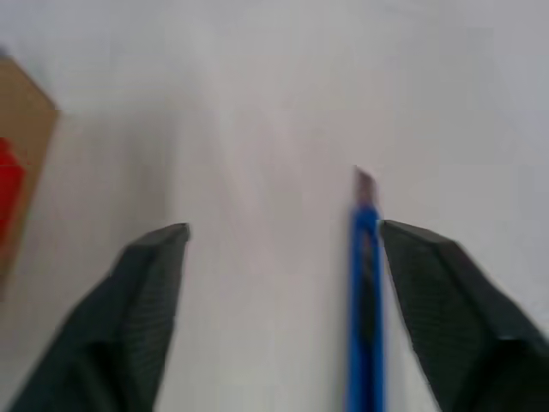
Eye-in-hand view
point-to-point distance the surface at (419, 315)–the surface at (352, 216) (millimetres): 96
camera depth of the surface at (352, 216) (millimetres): 171
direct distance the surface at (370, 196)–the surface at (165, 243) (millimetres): 123
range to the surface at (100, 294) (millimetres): 62
